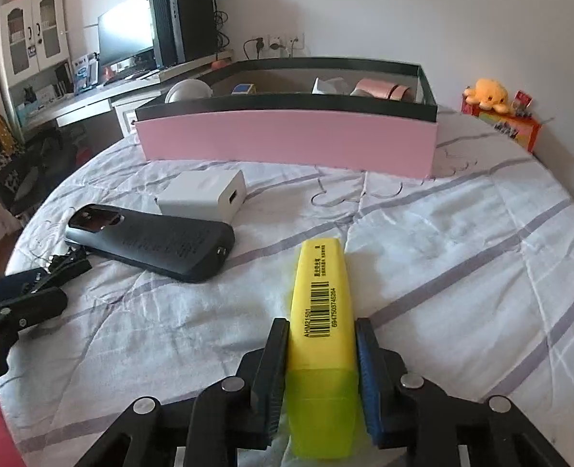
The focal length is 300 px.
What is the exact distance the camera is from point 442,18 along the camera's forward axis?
0.859m

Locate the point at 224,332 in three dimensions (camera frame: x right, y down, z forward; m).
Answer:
(-0.027, 0.042, 0.121)

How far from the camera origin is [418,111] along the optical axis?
17.7 cm

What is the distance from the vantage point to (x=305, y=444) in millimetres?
76

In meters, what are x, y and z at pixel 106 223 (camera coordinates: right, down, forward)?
(-0.126, -0.009, 0.180)

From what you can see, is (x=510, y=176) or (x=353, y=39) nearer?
(x=510, y=176)

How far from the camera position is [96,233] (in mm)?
173

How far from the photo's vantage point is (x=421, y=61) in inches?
40.09

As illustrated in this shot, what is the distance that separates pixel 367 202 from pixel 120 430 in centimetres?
17.3

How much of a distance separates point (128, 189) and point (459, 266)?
0.257 metres

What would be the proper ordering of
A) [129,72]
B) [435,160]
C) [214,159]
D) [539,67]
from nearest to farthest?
[435,160] → [214,159] → [539,67] → [129,72]

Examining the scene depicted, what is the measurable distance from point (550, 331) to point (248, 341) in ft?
0.462

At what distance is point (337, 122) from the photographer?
20.2cm

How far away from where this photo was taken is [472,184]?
0.626 feet

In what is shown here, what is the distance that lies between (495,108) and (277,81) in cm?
93.8

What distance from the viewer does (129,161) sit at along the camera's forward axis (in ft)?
0.944

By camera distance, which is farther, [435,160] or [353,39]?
[353,39]

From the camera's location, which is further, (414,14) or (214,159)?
(414,14)

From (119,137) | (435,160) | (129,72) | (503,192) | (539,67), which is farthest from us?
(119,137)

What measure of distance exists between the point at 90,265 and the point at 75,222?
53 millimetres

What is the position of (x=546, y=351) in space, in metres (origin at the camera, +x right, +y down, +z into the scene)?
(0.113, 0.051, 0.085)

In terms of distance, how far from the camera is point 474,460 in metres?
0.048

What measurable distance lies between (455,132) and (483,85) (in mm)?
932
